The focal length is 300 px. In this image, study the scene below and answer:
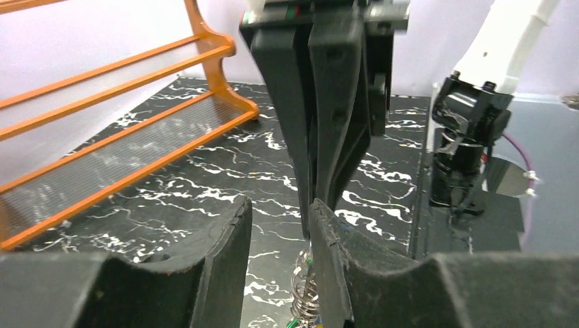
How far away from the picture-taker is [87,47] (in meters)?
0.651

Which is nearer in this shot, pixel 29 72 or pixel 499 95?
pixel 499 95

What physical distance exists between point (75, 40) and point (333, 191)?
0.716m

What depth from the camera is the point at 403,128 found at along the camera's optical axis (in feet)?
1.890

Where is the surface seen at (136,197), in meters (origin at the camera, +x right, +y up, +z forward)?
(-0.255, -0.052, 0.507)

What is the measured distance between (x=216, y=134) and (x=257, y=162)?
0.120 meters

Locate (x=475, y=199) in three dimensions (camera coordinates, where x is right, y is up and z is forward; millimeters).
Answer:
(272, -46, 416)

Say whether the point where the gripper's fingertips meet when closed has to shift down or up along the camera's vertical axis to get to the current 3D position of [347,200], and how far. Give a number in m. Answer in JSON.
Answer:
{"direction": "down", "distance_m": 0.034}

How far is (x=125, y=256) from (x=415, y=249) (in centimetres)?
39.4

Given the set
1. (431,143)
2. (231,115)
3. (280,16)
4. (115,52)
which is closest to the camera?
(280,16)

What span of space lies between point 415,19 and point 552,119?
0.325 meters

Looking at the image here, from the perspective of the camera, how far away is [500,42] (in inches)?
13.91

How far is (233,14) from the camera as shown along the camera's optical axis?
29.39 inches

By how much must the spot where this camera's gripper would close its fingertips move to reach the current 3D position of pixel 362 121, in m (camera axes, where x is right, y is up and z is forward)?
(0.051, 0.046, 0.032)

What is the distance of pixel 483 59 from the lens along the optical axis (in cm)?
36.8

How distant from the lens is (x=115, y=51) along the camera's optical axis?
2.345ft

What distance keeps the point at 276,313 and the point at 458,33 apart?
63.0 centimetres

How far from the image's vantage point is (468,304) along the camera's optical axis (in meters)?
0.030

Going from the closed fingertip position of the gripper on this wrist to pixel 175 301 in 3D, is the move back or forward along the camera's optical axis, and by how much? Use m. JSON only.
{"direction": "back", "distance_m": 0.098}

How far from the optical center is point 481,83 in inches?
14.57

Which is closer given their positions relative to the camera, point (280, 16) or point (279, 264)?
point (280, 16)

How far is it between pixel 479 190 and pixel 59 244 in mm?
633

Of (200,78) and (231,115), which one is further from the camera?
(200,78)

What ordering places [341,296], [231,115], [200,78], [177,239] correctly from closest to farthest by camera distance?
[341,296], [177,239], [231,115], [200,78]

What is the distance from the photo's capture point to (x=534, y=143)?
1.656ft

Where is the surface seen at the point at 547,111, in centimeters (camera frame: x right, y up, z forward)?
(51.8, 11.0, 57.4)

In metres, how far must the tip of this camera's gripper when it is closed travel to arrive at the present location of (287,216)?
0.295
